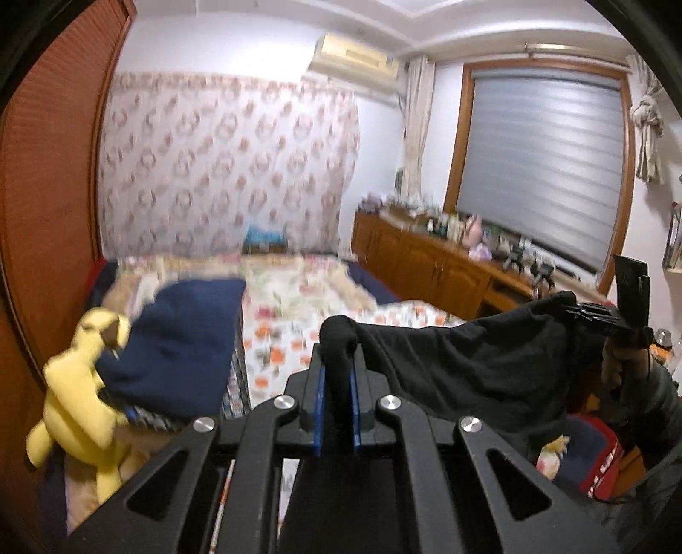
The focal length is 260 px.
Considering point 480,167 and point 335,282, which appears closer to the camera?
point 335,282

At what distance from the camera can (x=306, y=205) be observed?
2242mm

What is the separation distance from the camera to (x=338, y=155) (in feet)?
7.088

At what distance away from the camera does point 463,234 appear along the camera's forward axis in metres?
1.760

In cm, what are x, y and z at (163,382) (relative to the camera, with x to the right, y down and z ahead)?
(-19.5, 11.0, 22.8)

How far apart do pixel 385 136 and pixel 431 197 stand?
793 millimetres

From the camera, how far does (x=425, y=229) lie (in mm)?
1983

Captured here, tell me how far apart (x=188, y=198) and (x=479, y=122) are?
2.448 metres

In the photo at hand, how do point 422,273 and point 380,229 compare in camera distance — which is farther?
point 380,229

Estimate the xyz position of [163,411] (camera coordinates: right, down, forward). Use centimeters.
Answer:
(-19.0, 14.0, 21.2)

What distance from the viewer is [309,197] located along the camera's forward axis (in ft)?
7.279

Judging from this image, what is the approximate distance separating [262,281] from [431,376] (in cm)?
123.1

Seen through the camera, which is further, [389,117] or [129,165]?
[389,117]

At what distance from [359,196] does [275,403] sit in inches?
100.80

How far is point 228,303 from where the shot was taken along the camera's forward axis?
1.164 ft

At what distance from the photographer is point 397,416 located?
0.067 meters

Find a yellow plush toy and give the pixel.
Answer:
(80,392)

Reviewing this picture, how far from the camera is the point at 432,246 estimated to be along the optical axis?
5.693 feet

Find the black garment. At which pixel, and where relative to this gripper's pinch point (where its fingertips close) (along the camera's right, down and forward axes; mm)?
(469, 367), offset (100, 29, 44)
